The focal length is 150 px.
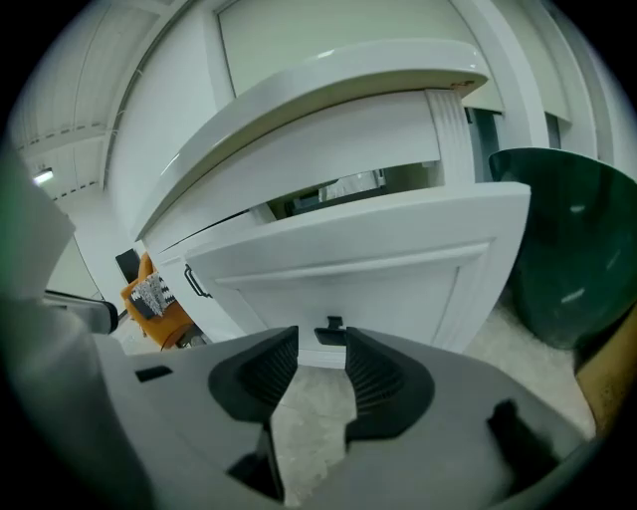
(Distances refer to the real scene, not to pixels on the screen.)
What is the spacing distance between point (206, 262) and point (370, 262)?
0.145 m

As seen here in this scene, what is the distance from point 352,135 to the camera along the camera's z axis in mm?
150

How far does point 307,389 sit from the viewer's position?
0.494 m

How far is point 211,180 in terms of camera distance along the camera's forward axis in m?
0.215

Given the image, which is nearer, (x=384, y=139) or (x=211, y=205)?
(x=384, y=139)

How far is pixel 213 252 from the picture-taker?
11.6 cm

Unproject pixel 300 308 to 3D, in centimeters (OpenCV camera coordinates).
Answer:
(-2.0, 4.9, 13.5)

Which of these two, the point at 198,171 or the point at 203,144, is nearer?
the point at 203,144

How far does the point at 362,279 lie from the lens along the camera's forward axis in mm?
108

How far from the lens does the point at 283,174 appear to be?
19.1 centimetres

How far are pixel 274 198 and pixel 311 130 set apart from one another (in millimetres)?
106

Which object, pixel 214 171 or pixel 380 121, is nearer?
pixel 380 121

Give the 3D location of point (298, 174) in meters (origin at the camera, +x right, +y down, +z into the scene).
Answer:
(-0.031, -0.109, 0.187)

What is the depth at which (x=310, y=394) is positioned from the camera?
47.4 cm

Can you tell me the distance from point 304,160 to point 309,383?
74.4 centimetres

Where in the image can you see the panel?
(378, 264)

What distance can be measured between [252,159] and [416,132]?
22.1cm

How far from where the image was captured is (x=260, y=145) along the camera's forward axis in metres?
0.175
